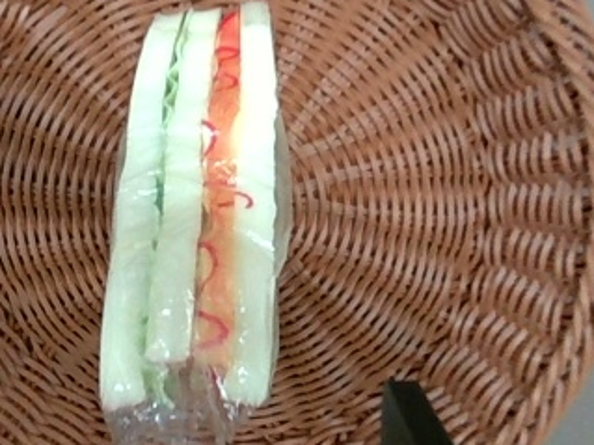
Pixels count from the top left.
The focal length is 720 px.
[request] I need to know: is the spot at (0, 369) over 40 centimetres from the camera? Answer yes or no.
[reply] no
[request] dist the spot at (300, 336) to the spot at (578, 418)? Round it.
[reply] 14 centimetres
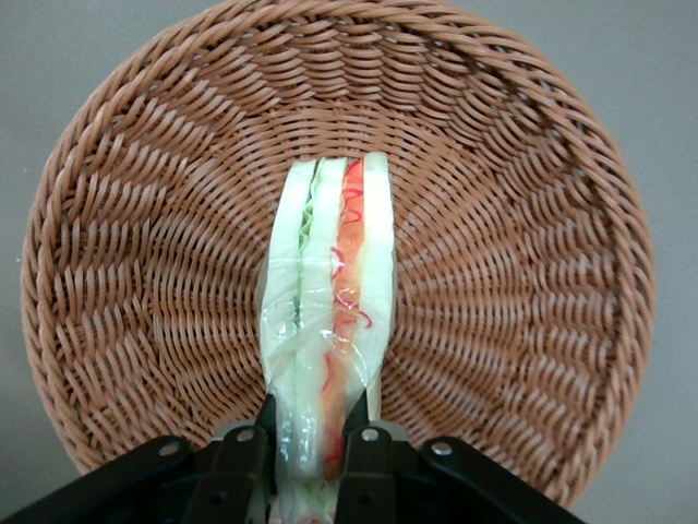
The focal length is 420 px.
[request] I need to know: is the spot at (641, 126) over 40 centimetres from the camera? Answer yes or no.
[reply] no
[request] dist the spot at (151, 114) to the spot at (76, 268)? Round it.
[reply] 8 centimetres
